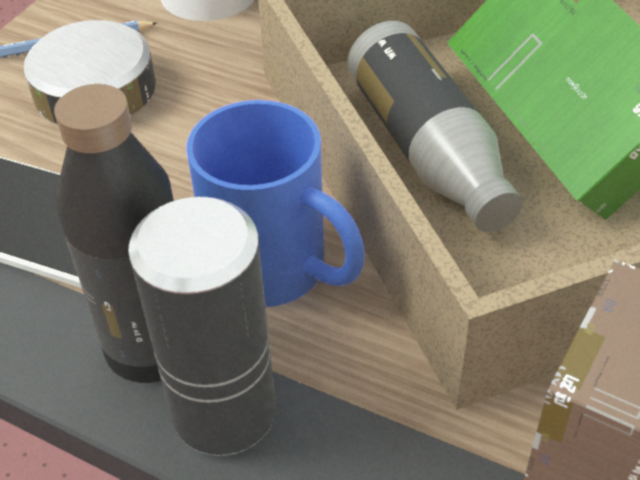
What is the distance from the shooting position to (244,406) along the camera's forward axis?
441mm

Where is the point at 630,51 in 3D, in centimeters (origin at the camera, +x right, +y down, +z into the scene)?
(18.0, -10.9, 54.8)

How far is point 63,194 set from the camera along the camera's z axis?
1.369 ft

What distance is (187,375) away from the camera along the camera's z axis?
0.42 m

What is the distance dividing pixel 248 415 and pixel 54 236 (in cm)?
18.9

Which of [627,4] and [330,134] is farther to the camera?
[627,4]

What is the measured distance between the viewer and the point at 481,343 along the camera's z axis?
1.470ft

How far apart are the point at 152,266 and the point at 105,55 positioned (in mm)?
305

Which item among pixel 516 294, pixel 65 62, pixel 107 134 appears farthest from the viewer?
pixel 65 62

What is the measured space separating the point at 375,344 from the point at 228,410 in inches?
4.22

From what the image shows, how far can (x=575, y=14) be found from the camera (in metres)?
0.58

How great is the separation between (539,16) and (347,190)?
6.78 inches

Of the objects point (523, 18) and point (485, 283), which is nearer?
point (485, 283)

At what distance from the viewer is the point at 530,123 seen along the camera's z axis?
1.906 ft

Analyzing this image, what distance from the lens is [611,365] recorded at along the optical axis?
1.038 feet

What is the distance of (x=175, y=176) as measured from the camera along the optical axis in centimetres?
60.8

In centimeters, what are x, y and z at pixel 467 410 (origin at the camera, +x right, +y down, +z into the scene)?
(7.5, 8.7, 48.4)
